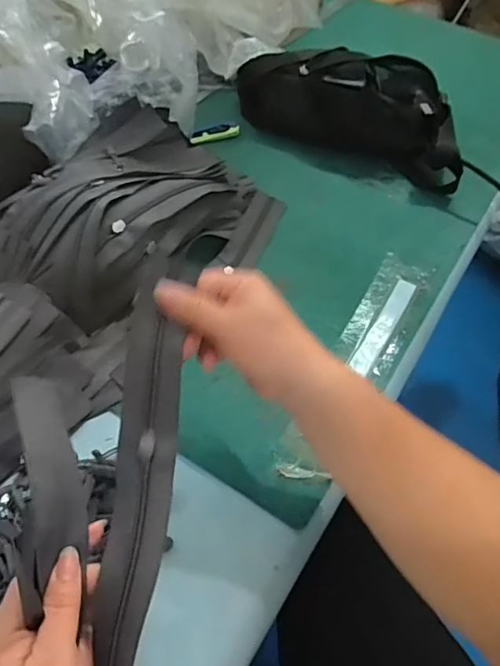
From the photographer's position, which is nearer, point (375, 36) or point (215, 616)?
point (215, 616)

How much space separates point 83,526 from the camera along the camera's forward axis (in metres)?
0.325

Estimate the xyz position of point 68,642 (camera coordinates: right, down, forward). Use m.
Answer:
(-0.098, 0.166, 0.278)

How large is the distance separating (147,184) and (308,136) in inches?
10.52

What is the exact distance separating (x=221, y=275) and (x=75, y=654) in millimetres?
240

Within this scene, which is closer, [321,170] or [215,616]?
[215,616]

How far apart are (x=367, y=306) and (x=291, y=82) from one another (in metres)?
0.334

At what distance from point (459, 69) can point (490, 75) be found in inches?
1.91

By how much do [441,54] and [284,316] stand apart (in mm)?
693

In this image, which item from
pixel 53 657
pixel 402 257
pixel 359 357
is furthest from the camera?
pixel 402 257

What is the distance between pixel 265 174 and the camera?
2.065 feet

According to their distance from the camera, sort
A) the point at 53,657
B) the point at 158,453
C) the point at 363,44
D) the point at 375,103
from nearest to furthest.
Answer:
the point at 53,657 < the point at 158,453 < the point at 375,103 < the point at 363,44

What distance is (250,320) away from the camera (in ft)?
1.126

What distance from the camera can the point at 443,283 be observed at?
1.815 feet

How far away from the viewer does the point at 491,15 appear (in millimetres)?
1510

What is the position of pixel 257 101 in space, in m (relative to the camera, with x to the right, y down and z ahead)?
(0.010, -0.309, 0.692)

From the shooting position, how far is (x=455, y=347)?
4.329 feet

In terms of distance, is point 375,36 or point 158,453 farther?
point 375,36

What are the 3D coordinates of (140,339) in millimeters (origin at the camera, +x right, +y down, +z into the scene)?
(-75, 5, 354)

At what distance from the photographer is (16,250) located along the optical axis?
47.9 cm

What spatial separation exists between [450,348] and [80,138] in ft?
3.444

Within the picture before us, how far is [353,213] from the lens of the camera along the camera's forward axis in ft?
2.018

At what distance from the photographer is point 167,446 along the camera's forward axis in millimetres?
346
